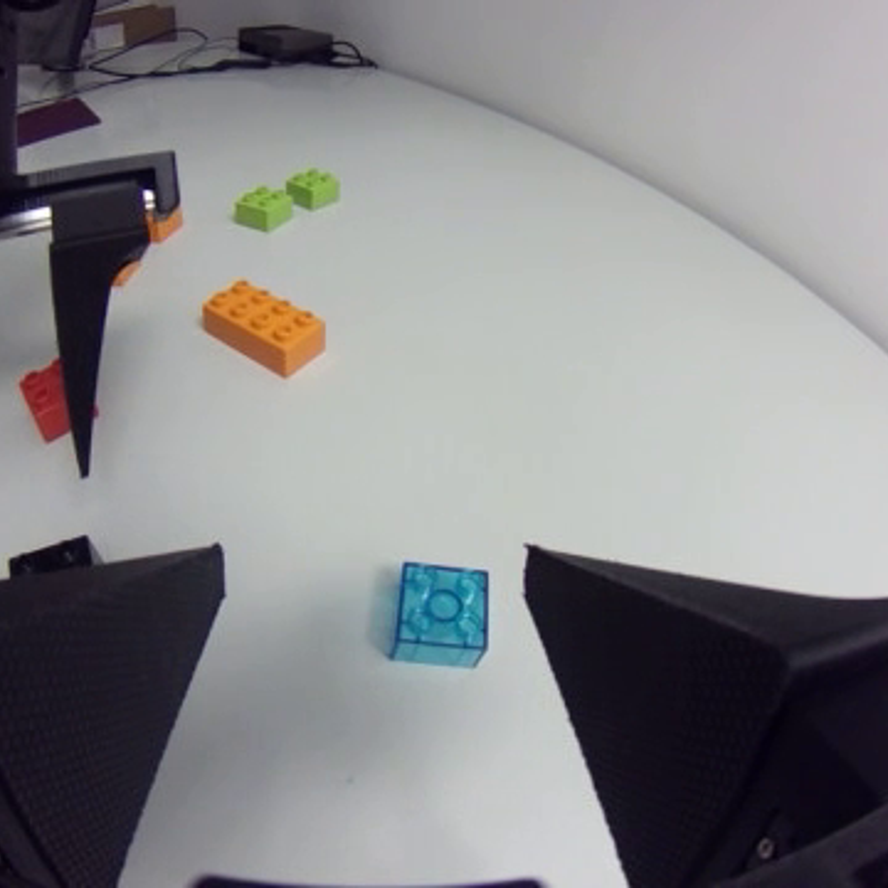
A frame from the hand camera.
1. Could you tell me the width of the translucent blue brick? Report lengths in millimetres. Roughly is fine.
about 31 mm
